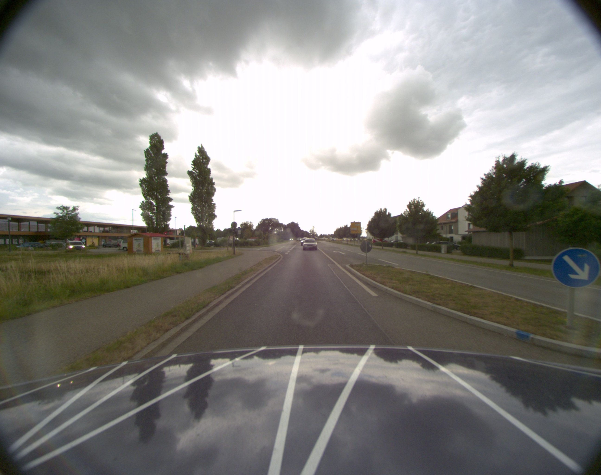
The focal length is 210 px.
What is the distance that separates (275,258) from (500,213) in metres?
14.8

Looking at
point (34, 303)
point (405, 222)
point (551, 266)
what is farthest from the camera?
point (405, 222)

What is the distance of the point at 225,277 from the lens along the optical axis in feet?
29.4

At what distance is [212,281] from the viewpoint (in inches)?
330

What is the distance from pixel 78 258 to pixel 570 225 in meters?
45.5

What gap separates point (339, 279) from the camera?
328 inches

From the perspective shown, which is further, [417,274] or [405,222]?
[405,222]

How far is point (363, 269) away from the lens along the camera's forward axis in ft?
33.6

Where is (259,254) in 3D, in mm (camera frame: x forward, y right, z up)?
(21680, -4380, -1491)

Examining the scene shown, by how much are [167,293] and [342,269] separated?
25.3 ft

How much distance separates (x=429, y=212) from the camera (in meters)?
24.9

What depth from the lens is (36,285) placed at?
5723 millimetres

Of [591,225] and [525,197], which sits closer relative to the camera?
[525,197]

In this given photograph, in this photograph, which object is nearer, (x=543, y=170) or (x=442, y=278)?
(x=442, y=278)

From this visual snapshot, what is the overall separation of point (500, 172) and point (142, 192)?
39.1 metres

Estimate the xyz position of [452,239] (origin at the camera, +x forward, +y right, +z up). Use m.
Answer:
(51.28, 36.76, 0.17)

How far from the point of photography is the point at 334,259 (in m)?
15.7

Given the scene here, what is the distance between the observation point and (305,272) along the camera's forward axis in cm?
1023

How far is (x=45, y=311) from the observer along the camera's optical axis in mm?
5016

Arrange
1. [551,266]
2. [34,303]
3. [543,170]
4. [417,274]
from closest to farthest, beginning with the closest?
1. [34,303]
2. [417,274]
3. [543,170]
4. [551,266]

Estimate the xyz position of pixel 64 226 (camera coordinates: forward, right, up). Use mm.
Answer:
(31205, -35036, 1926)

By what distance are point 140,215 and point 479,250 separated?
43.4 metres

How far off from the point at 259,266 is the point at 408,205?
21.0 meters
